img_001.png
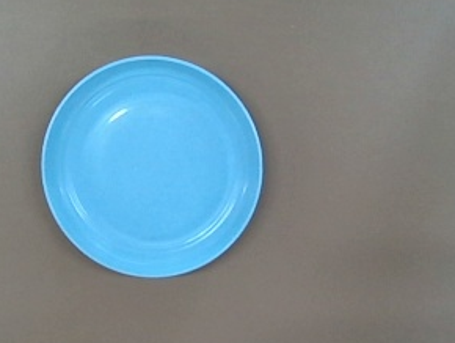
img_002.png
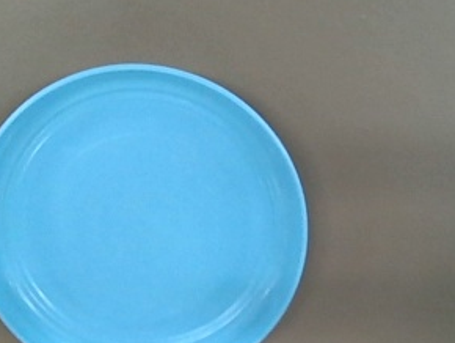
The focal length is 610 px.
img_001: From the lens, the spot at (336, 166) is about 23 in away.
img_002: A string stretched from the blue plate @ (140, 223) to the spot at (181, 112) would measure 3 in.
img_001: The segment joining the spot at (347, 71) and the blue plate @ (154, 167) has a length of 8 in.
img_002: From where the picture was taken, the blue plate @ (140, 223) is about 15 in away.
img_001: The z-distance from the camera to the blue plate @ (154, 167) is 22 in.
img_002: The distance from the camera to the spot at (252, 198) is 15 in.
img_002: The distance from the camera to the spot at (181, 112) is 14 in.
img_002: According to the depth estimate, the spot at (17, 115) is 14 in from the camera.
